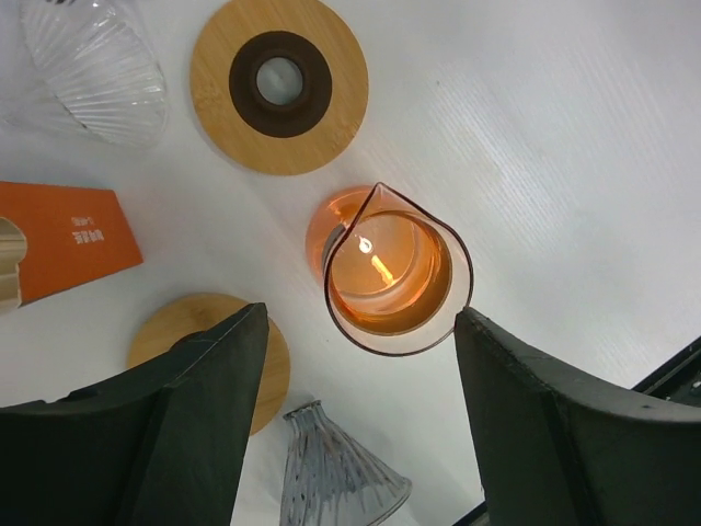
**Say whether the surface at x=461, y=359 is located less than 0.24 meters from the camera that shot this. (yes/no)**
Yes.

**In this photo, does the surface at x=89, y=306 lie less than 0.5 meters from the point the shot was taken from? (yes/no)**
Yes.

**Give the pixel coordinates of any dripper. It may not be in the frame, in which case answer "absent".**
x=93, y=65

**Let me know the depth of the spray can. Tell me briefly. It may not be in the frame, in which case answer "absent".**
absent

**Locate the orange carafe and estimate the distance from the camera (meters). It may not be in the frame, in which case answer "absent".**
x=389, y=274, 0.329 meters

